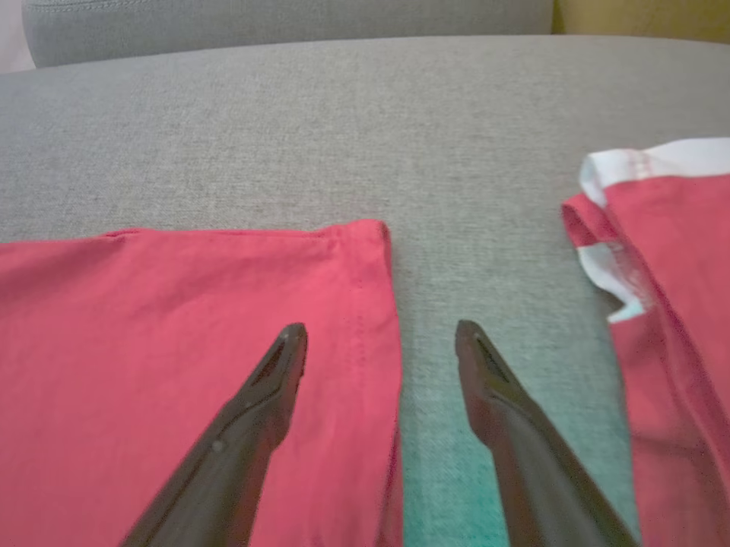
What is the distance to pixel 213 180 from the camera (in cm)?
16.8

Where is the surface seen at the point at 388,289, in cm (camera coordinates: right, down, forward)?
(0.8, 0.5, 12.7)

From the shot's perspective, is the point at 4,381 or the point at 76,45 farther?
the point at 76,45

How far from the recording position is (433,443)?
4.33 inches

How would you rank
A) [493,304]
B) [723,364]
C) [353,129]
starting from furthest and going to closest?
1. [353,129]
2. [493,304]
3. [723,364]

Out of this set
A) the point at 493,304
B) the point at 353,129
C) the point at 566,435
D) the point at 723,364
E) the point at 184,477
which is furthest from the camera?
the point at 353,129

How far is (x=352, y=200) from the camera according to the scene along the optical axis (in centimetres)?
15.7

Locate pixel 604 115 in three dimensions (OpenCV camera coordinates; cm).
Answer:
(11.5, -7.6, 18.0)

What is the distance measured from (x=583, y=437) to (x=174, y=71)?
27.5cm

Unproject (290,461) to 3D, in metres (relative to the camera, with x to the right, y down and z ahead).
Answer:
(-0.022, 0.057, 0.109)

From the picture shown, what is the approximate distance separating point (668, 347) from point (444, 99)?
14.9 cm

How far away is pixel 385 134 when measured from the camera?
0.584 ft

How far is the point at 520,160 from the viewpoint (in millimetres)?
164

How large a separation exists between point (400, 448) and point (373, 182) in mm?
106

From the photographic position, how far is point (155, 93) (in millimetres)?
212

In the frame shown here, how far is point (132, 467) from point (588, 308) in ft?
0.520

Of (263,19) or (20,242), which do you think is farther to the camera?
(263,19)

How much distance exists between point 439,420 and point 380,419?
0.063 ft

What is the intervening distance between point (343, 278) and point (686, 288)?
99 millimetres

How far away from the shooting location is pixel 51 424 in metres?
0.119

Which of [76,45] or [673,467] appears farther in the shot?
[76,45]

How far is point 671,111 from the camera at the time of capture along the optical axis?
0.597 feet

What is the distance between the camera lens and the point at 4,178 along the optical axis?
18.2cm
